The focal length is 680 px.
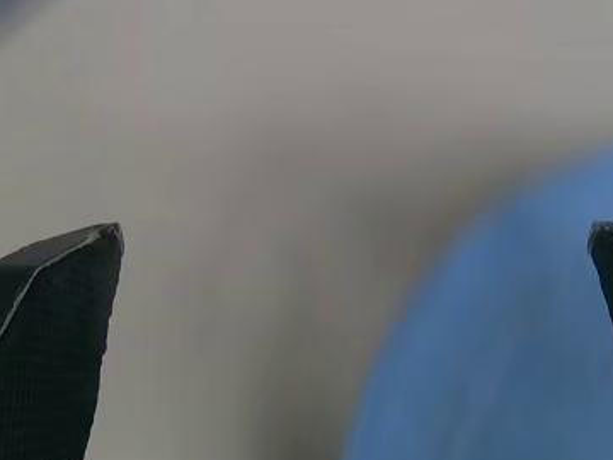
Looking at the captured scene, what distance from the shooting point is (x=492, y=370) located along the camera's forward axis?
0.514 feet

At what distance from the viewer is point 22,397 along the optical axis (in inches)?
2.72

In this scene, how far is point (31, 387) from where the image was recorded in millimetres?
71

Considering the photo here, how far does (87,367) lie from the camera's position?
0.088m

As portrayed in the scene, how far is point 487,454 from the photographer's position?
14.8 centimetres

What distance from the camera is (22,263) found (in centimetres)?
7.6
